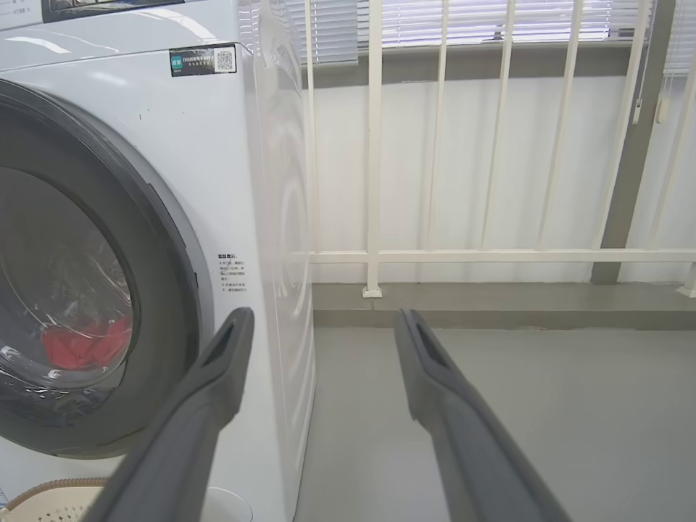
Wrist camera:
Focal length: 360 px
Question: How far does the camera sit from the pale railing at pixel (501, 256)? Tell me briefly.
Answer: It's 1.326 meters away.

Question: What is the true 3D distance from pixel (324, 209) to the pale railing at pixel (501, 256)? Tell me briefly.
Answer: Estimated: 0.657 meters.

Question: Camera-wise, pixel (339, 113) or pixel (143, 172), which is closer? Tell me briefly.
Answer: Pretty sure it's pixel (143, 172).

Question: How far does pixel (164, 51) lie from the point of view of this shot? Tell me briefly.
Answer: Roughly 0.334 meters from the viewpoint.

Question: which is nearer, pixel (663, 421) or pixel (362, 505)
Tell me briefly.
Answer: I'd say pixel (362, 505).

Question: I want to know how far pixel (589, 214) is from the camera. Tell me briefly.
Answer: About 1.388 meters.

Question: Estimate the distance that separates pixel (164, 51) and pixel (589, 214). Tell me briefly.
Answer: Somewhere around 1.485 meters.

